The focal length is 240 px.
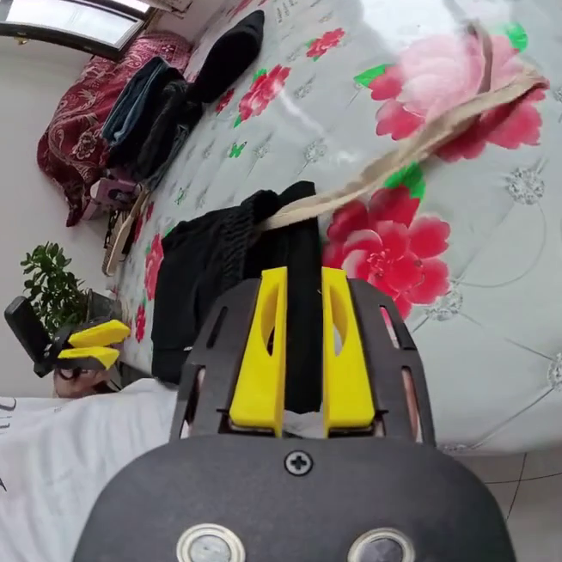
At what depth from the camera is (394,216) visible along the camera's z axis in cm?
19.4

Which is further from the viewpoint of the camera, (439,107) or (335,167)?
(335,167)

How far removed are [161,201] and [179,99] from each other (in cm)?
33.3

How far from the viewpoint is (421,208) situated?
0.177 m

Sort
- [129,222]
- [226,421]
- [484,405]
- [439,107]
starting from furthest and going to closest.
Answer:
[129,222] > [439,107] > [484,405] > [226,421]

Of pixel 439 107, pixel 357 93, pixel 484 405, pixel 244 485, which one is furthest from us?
pixel 357 93

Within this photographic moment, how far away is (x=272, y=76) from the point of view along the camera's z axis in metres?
0.378

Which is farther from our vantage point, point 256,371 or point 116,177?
point 116,177

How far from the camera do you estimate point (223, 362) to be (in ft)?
0.246

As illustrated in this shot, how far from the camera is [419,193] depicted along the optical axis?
17.9cm

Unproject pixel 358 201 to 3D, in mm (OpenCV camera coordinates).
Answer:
(75, -77, 219)

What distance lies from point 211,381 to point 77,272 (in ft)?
5.095

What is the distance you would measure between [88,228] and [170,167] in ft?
2.920

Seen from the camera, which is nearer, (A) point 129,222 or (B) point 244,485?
(B) point 244,485

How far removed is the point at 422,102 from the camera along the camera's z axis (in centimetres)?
17.8

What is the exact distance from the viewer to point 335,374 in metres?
0.070

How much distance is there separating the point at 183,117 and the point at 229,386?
2.701ft

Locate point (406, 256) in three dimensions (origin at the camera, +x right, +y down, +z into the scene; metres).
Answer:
(0.103, -0.020, 0.182)

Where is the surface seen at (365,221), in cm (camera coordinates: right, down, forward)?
(7.8, -5.5, 21.2)

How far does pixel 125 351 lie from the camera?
88.0 centimetres

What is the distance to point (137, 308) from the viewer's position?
0.771 m

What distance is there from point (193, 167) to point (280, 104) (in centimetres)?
31.0

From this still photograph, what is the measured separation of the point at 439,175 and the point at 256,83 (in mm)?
460
